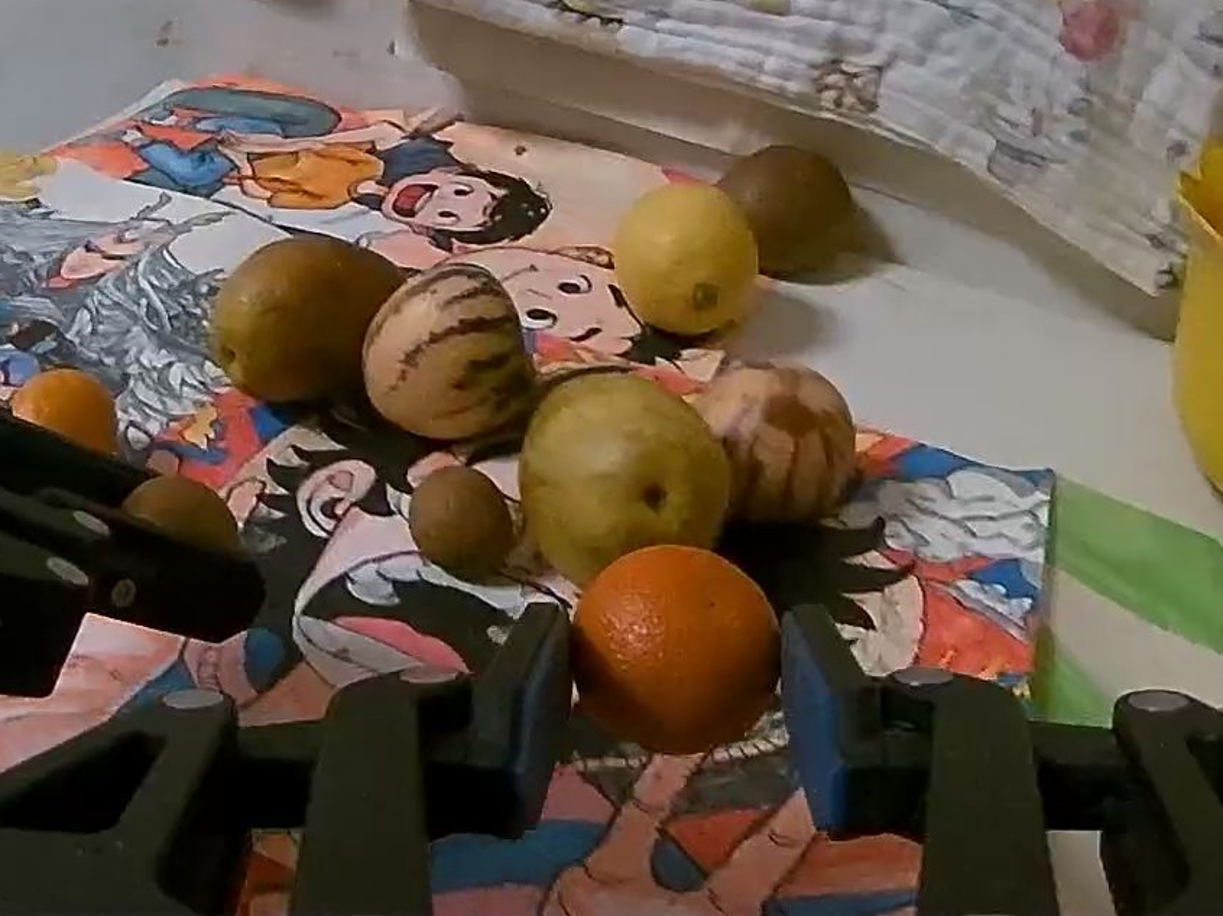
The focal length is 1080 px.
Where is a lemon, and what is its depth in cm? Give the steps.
Location: (683, 247)
Edge pixels: (685, 184), (685, 335)
Size in pixels = 335 - 184 = 151 px
Physical size ≈ 5.7 cm
Distance from the camera = focal length * physical size / size in pixels = 1080 * 5.7 / 151 = 40.8 cm
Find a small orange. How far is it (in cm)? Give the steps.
Location: (675, 639)
Edge pixels: (675, 545), (675, 752)
Size in pixels = 752 - 545 = 207 px
Physical size ≈ 2.9 cm
Distance from the camera = focal length * physical size / size in pixels = 1080 * 2.9 / 207 = 15.1 cm
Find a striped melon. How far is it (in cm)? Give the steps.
Location: (450, 372)
Edge pixels: (417, 274), (469, 438)
Size in pixels = sqrt((469 - 417)^2 + (438 - 274)^2) = 172 px
Physical size ≈ 5.1 cm
Distance from the camera = focal length * physical size / size in pixels = 1080 * 5.1 / 172 = 32.0 cm
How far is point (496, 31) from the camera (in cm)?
50.4
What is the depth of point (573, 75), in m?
0.510
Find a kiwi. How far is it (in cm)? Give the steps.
Location: (795, 202)
Edge pixels: (764, 147), (823, 265)
Size in pixels = sqrt((823 - 764)^2 + (265 - 147)^2) = 132 px
Physical size ≈ 5.8 cm
Distance from the camera = focal length * physical size / size in pixels = 1080 * 5.8 / 132 = 47.5 cm
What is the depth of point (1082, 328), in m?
0.462
